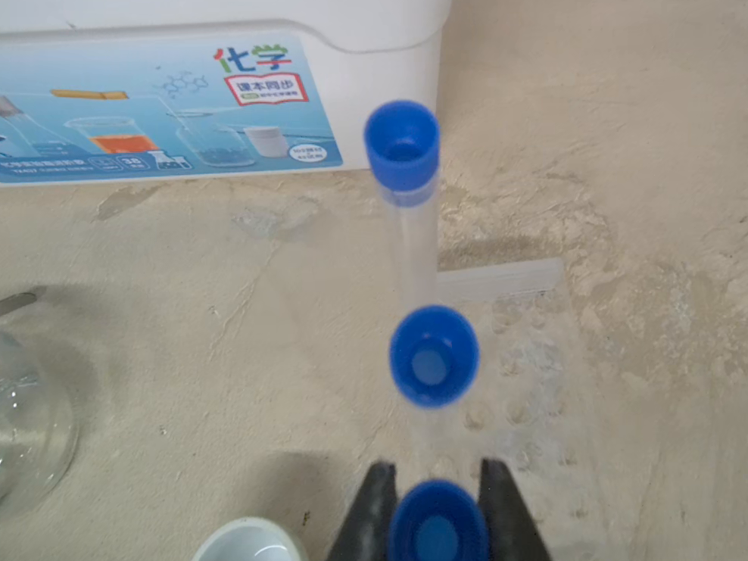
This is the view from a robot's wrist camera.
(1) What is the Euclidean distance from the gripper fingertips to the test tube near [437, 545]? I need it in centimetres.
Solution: 1.9
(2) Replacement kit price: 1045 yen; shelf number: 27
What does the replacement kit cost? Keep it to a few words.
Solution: 1045 yen
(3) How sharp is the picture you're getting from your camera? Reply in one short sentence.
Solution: The picture is a bit soft and blurry, especially on the things nearest the camera.
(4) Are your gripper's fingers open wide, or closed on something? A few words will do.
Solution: Closed around a blue-topped tube
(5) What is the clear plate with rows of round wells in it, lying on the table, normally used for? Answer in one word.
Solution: Experiments
